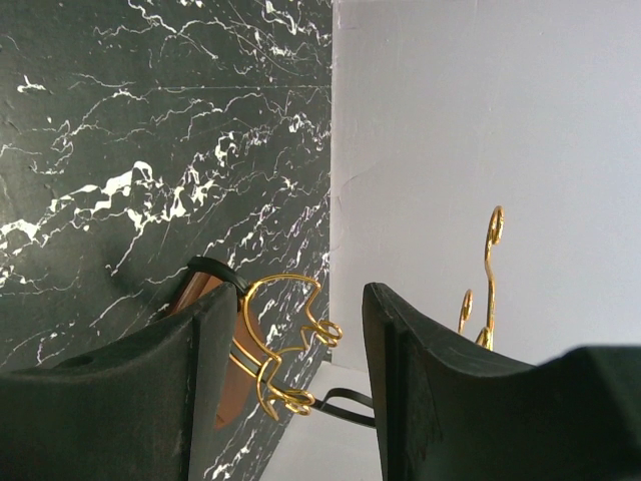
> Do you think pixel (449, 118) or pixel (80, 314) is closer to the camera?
pixel (80, 314)
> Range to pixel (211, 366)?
~11.7 centimetres
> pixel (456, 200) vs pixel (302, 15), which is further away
pixel (456, 200)
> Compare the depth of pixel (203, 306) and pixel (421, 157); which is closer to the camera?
pixel (203, 306)
